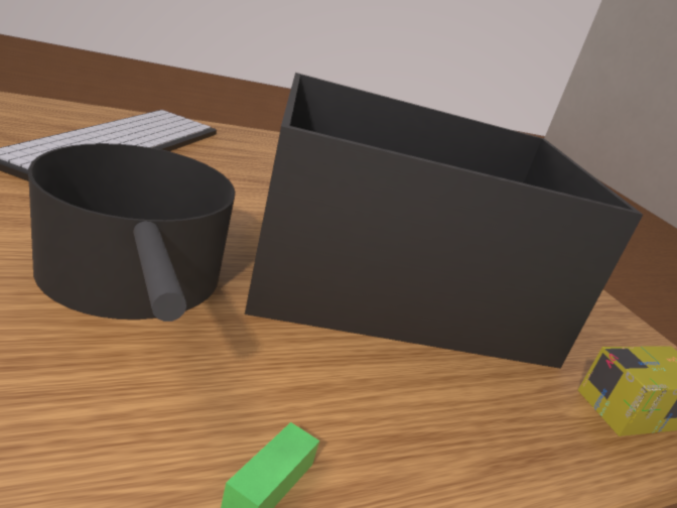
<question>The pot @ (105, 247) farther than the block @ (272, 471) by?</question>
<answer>11.4 cm</answer>
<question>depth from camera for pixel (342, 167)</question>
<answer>53.7 cm</answer>
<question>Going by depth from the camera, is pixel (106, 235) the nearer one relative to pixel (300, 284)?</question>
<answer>yes</answer>
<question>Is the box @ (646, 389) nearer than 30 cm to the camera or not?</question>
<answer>no</answer>
